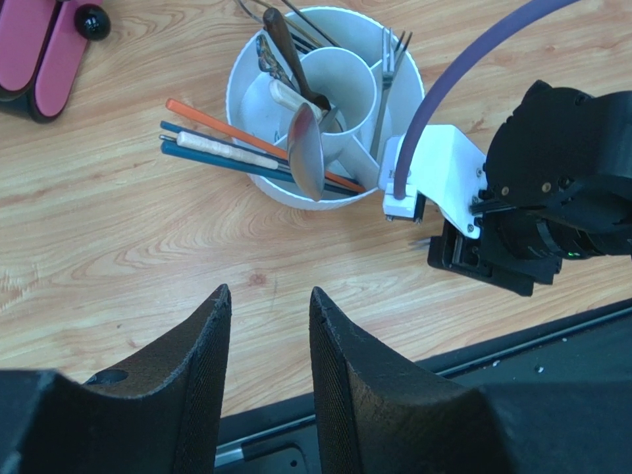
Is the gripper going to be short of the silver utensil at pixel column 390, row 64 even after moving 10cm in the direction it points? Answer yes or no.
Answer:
Yes.
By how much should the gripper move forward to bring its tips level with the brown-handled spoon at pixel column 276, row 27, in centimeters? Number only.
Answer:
16.4
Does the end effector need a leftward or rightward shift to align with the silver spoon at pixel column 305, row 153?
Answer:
right
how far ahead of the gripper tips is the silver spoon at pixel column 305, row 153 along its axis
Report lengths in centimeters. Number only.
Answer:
8.4
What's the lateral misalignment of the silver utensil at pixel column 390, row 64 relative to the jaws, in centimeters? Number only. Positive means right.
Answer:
8.9
